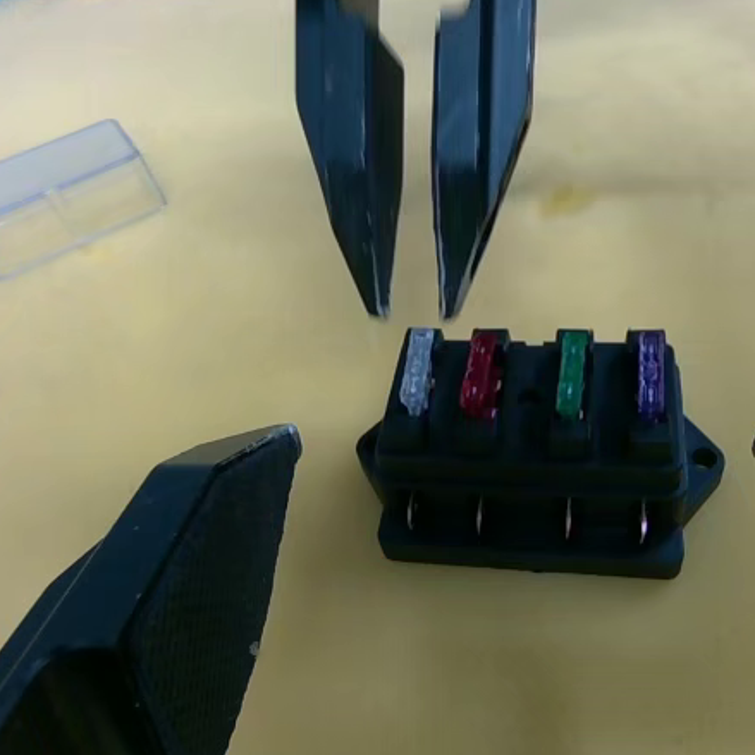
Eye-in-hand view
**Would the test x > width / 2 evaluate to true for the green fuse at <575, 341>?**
Yes.

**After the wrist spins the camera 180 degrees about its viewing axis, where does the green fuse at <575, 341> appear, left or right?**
Left.

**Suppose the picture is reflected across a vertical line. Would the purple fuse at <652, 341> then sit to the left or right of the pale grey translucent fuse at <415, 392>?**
Left.

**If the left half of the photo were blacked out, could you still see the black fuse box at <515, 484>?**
Yes.

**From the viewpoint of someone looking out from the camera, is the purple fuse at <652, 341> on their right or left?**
Right.

